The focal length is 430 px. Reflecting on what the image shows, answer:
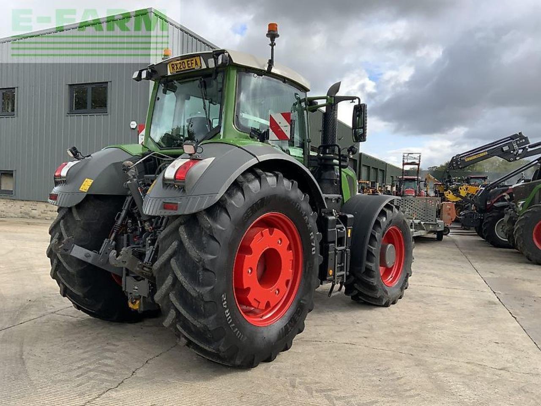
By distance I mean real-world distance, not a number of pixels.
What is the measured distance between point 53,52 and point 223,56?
1329 centimetres

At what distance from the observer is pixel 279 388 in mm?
2805

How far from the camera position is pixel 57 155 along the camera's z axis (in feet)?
47.6

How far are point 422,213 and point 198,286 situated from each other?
9.61 meters

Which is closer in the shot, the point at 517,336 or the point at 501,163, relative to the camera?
the point at 517,336

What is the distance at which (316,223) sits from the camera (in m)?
3.85

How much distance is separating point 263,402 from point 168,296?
2.91 feet

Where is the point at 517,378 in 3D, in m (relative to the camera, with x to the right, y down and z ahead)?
(1.77, 1.25, 3.08)

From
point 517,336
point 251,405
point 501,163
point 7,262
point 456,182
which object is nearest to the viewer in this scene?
point 251,405

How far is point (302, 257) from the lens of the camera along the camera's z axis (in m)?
3.50

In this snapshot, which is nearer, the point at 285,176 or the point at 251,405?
the point at 251,405

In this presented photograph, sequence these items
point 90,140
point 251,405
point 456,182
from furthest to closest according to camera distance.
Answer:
point 456,182, point 90,140, point 251,405

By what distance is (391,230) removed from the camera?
17.0 feet

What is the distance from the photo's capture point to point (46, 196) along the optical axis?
48.4 ft

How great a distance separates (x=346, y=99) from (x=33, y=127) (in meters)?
13.7

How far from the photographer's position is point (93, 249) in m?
3.67

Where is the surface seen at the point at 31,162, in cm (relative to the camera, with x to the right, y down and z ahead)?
(-829, -141, 1495)

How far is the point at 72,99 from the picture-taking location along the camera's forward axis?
14.2 metres

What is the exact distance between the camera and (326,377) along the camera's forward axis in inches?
118

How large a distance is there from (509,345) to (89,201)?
152 inches

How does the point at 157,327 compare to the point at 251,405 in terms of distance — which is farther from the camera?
the point at 157,327

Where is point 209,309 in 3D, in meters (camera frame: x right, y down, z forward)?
(-0.39, 0.68, 2.74)

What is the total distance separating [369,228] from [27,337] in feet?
10.9
